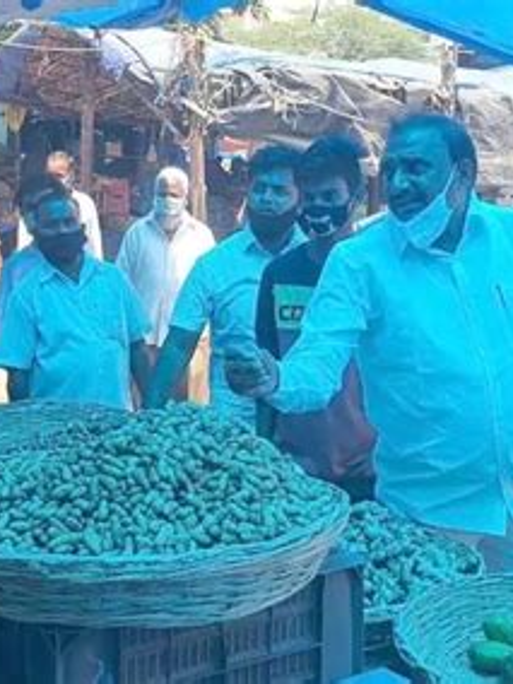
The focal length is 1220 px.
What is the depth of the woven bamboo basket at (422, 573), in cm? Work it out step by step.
Opposite edges: (363, 613), (478, 554)
Physical size ≈ 27.0 cm
Size in pixels = √((478 − 363)² + (613 − 554)²) = 129 px
Depth = focal length × physical size ÷ size in pixels = 1220 × 27.0 ÷ 129 = 255.3 cm
